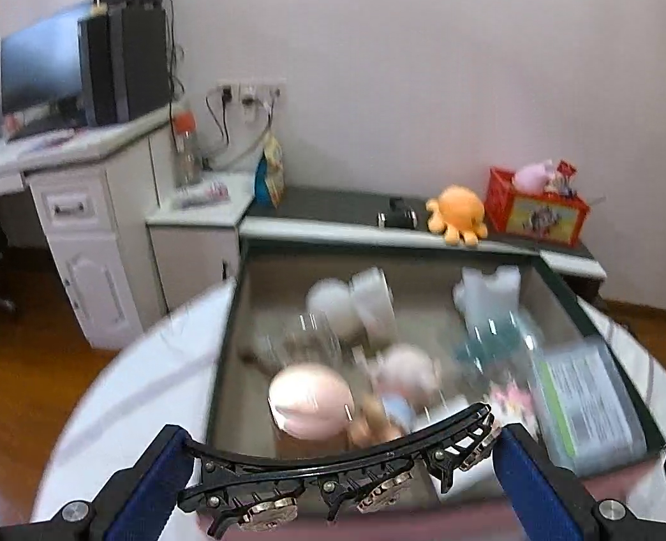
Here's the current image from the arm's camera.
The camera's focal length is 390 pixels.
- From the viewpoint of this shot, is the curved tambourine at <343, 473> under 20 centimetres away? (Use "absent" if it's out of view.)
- Yes.
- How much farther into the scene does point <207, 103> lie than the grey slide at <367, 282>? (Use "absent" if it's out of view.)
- absent
